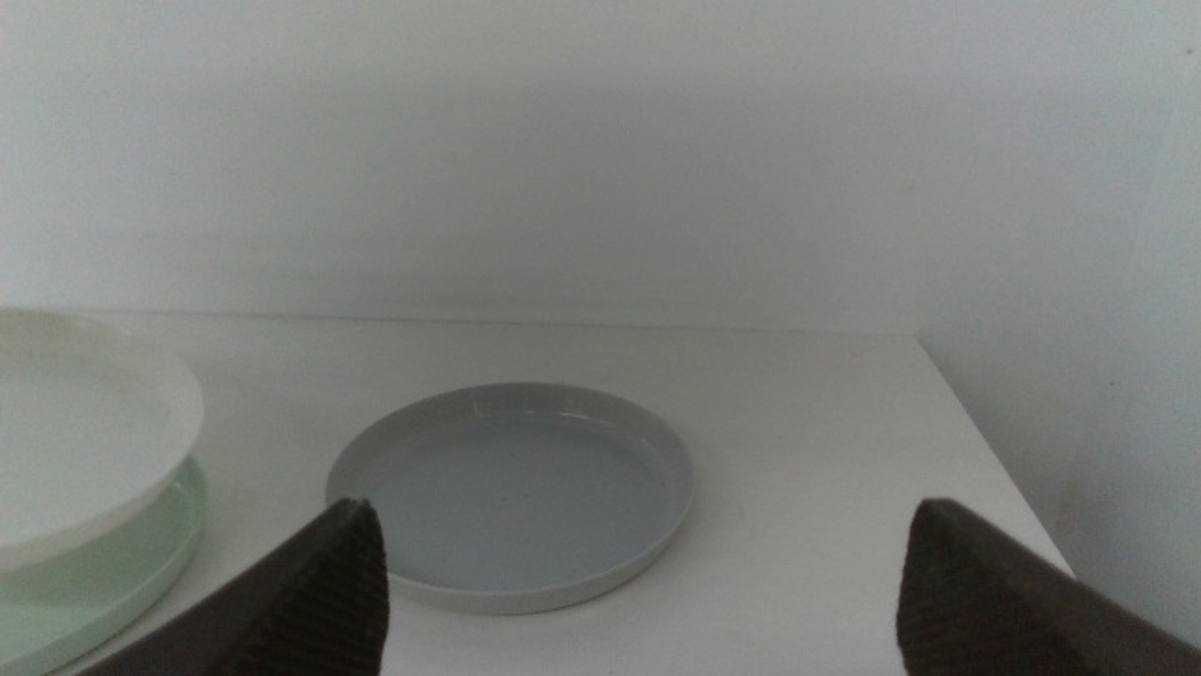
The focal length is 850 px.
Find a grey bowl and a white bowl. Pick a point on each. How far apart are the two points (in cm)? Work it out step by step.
Grey bowl: at (511, 494), depth ≈ 44.7 cm
White bowl: at (85, 451), depth ≈ 45.6 cm
Offset in the image plane ≈ 22.9 cm
Depth offset = 45.6 − 44.7 = 0.9 cm
Distance = √(offset in the image plane² + depth offset²) = √(22.9² + 0.9²) = 22.9 cm
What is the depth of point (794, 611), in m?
0.374
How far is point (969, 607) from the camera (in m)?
0.100
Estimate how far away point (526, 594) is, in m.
0.358
